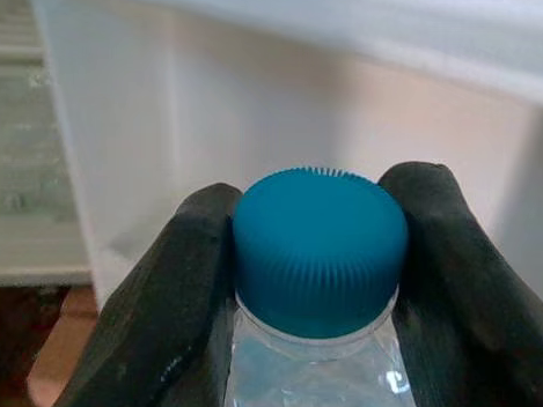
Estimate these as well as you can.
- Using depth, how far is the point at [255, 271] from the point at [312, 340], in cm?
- 1.5 cm
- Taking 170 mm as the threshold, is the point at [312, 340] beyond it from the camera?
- no
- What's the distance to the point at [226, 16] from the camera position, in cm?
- 20.5 cm
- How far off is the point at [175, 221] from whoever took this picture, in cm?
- 7.7 cm
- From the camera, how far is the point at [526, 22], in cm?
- 18.1 cm
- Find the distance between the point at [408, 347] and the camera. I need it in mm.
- 80 mm
